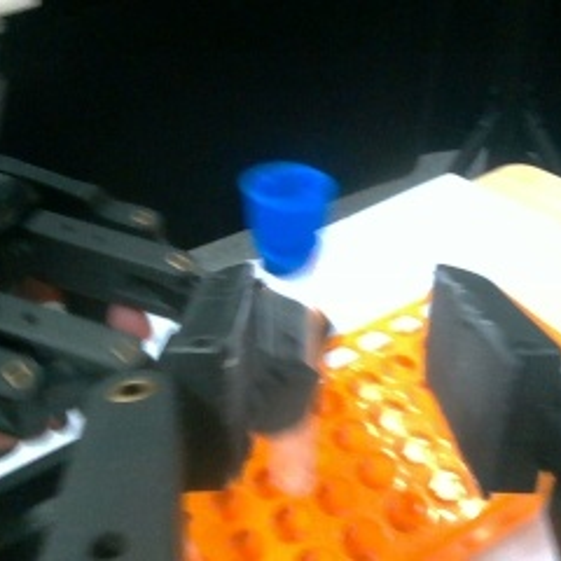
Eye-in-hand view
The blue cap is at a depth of 10 cm.
